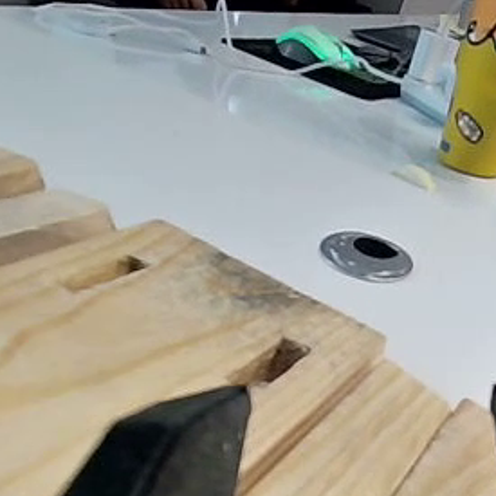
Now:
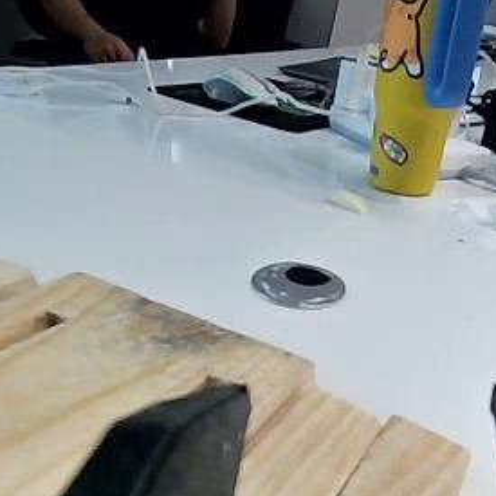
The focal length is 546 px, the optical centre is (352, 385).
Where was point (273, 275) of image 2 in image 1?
[341, 243]
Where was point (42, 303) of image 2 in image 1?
[125, 247]
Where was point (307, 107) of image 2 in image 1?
[381, 74]
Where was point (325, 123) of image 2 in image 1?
[396, 92]
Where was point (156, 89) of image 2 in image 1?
[231, 41]
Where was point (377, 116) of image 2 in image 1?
[456, 90]
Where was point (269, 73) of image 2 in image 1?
[342, 35]
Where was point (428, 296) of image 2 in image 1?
[495, 282]
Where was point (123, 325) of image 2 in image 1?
[202, 278]
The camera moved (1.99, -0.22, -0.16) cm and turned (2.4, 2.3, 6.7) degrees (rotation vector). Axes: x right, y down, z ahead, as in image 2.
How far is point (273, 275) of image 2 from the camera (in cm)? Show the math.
Same point in image 1: (341, 243)
Lens distortion: small
Without the rotation = (341, 243) rotated by (-2.4, -2.3, -6.7) degrees = (304, 270)
Shift in x = 304 - 273 = 31 px
Pixels from centre = 304 - 352 = -48 px
Depth = (focal length * move right - pixels from centre * move ahead) / shift = (546 * 1.99 - (-48) * (-0.16)) / 31 = (1086.54 - 7.68) / 31 = 1078.86 / 31 = 34.8 cm
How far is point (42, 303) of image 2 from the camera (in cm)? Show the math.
Same point in image 1: (125, 247)
Lens distortion: small
Without the rotation = (125, 247) rotated by (-2.4, -2.3, -6.7) degrees = (88, 298)
Shift in x = 88 - 42 = 46 px
Pixels from centre = 88 - 352 = -264 px
Depth = (focal length * move right - pixels from centre * move ahead) / shift = (546 * 1.99 - (-264) * (-0.16)) / 46 = (1086.54 - 42.24) / 46 = 1044.3 / 46 = 22.7 cm
